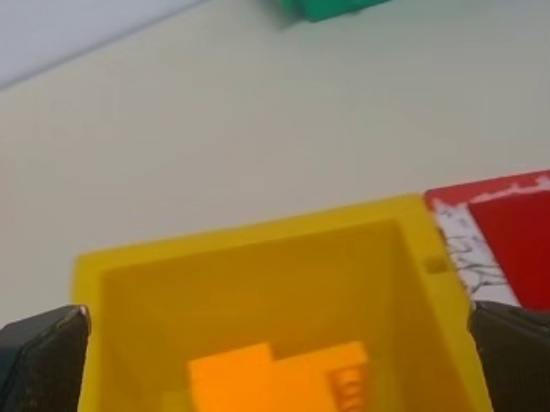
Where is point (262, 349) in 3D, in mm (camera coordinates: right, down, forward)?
(-5, 51, 218)

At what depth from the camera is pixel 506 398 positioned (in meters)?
0.091

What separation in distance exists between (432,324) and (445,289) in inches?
0.42

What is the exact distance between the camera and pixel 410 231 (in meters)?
0.200

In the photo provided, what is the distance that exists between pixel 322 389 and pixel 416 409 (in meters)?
0.034

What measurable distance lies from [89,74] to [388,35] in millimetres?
227

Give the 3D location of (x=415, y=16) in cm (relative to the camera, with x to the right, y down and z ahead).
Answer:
(10.3, -13.9, 48.3)

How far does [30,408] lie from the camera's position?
7.0 cm

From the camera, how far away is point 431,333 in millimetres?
181

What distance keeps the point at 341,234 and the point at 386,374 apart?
0.208 ft

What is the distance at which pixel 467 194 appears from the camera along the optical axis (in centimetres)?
20.7

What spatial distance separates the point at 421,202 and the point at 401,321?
0.134 ft

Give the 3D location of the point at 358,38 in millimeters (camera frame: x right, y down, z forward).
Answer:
(60, -121, 471)

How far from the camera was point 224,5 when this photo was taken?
1.795 feet

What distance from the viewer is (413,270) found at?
192 mm

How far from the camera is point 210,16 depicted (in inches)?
21.06

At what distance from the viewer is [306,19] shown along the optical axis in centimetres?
50.2
